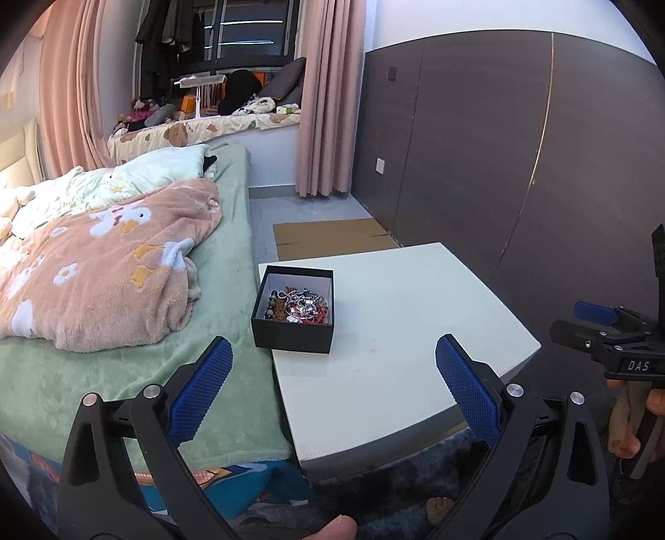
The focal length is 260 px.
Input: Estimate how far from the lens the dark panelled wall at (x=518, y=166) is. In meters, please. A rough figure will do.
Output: 0.64
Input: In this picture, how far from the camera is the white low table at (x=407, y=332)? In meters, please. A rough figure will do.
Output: 0.38
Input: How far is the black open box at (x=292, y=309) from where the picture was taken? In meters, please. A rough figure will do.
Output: 0.37
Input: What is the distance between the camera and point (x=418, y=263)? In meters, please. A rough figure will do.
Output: 0.54
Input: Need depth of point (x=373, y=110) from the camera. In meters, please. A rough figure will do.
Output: 1.49
